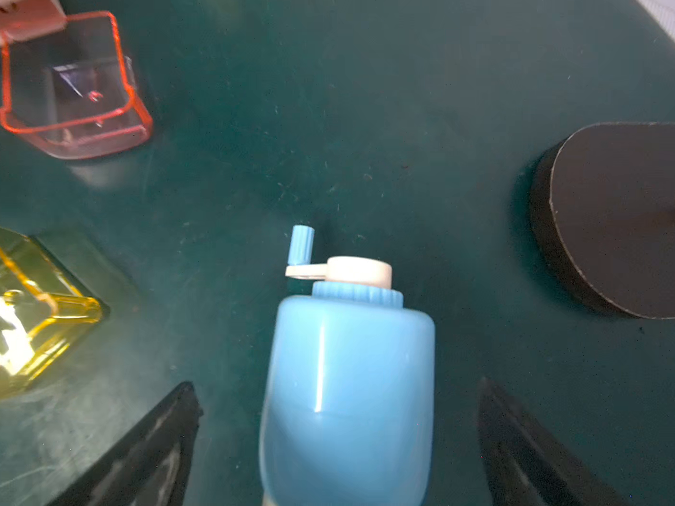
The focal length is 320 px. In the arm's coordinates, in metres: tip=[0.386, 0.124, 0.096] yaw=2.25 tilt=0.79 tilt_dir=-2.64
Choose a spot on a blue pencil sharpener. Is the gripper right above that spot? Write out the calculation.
Blue pencil sharpener: pixel (351, 383)
Spot straight below the gripper: (334, 400)
Error right in the picture: about 0.005 m
Error up in the picture: about 0.005 m
Picture right, in the arm's axes = (cos(yaw), sin(yaw)) = (cos(2.25), sin(2.25)) = (-0.628, 0.778)
Picture up, in the arm's axes = (-sin(yaw), cos(yaw)) = (-0.778, -0.628)
Move = error right * picture right + error up * picture up = 0.005 * (-0.628, 0.778) + 0.005 * (-0.778, -0.628) = (-0.007, 0.001) m
New position = tip + move = (0.386, 0.124) + (-0.007, 0.001) = (0.379, 0.125) m
Distance to move = sqrt((-0.007)^2 + 0.001^2) = 0.007 m
Lined up (within 0.02 m)? 0.007 < 0.02, so yes
